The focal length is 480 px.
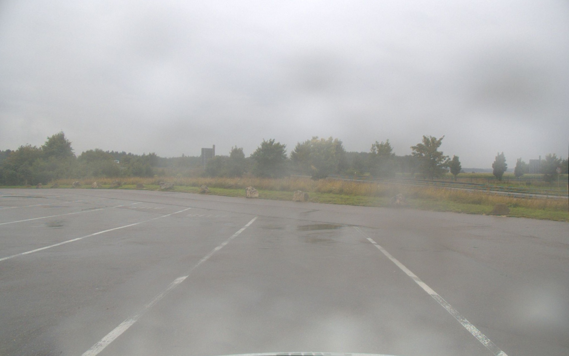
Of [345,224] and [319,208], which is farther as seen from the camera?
[319,208]

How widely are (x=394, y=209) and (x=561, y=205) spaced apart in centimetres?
677

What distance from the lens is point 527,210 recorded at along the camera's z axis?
1963cm

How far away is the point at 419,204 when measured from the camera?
2274 centimetres

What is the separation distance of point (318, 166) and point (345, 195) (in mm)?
36415

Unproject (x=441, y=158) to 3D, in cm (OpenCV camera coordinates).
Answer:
(2342, -243, 7342)

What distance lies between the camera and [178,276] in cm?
734

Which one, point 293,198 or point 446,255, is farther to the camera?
point 293,198

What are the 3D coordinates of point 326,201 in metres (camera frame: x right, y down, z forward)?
(2.07, 1.41, 26.39)

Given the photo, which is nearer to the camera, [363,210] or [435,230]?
[435,230]

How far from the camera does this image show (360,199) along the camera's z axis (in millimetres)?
26002

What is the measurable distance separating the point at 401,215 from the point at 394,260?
408 inches

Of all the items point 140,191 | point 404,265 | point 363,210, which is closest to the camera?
point 404,265

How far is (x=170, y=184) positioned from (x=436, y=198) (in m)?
22.5

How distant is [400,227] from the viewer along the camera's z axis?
15.1 meters

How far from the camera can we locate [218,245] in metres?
10.6

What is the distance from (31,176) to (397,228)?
69.0 meters

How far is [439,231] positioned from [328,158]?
50.1 metres

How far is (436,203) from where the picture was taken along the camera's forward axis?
74.5 feet

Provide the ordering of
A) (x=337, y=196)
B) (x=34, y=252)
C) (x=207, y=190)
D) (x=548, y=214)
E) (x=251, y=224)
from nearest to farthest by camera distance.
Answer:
(x=34, y=252) < (x=251, y=224) < (x=548, y=214) < (x=337, y=196) < (x=207, y=190)

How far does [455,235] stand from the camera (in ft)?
42.6

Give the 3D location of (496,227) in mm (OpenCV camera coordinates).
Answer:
(6416, 1543, 14830)

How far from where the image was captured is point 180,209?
73.2 ft
